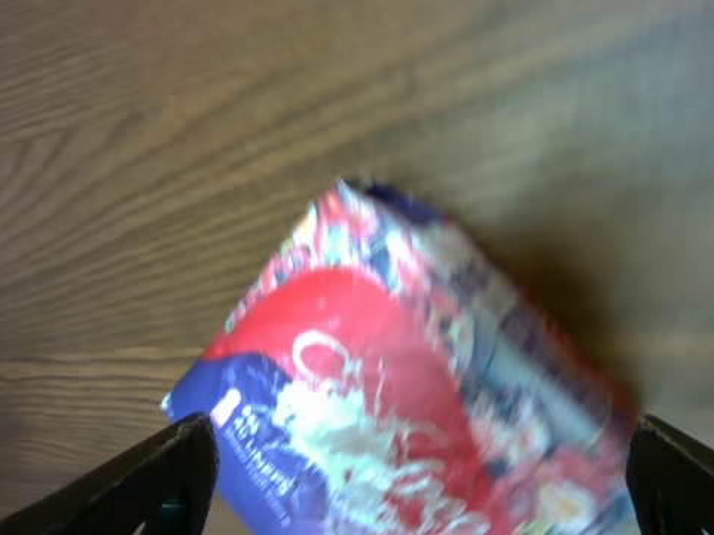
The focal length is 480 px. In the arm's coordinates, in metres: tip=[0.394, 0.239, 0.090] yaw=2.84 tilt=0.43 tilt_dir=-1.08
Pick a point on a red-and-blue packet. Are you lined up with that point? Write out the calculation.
Red-and-blue packet: pixel (415, 415)
Going straight down, the gripper lands at: (466, 371)
Gap right in the picture ~ -0.015 m
Gap up in the picture ~ -0.014 m
Picture right, in the arm's axes = (cos(yaw), sin(yaw)) = (cos(2.84), sin(2.84)) = (-0.955, 0.297)
Picture up, in the arm's axes = (-sin(yaw), cos(yaw)) = (-0.297, -0.955)
Move = gap right * picture right + gap up * picture up = -0.015 * (-0.955, 0.297) + (-0.014) * (-0.297, -0.955) = (0.018, 0.009) m
Target = tip + move = (0.394, 0.239) + (0.018, 0.009) = (0.412, 0.248) m
Distance to move = sqrt(0.018**2 + 0.009**2) = 0.02012 m
Lined up (within 0.02 m)? 0.02012 >= 0.02, so no
